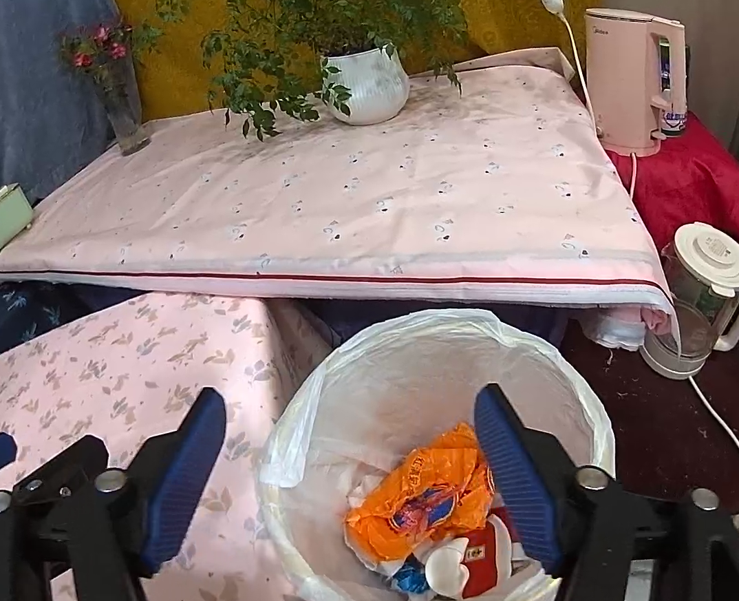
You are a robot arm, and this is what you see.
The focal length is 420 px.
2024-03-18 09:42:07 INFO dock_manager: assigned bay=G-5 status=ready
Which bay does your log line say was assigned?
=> G-5
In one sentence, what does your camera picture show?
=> It shows a gripper over a bin with rubbish in it, in front of a cloth-covered surface with a potted plant and a kettle nearby.
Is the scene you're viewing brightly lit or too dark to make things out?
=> Brightly lit
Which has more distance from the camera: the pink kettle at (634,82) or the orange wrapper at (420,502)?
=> The pink kettle.
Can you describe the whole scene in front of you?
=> A lined bin with crumpled packaging inside sits below me, between two dark gripper fingers with blue pads. Behind it is a surface covered with a pale pink patterned cloth, holding a leafy plant in a white pot and a glass vase of pinkish-red flowers. A pink electric kettle stands on the right, with a clear jug with a white lid lower down.
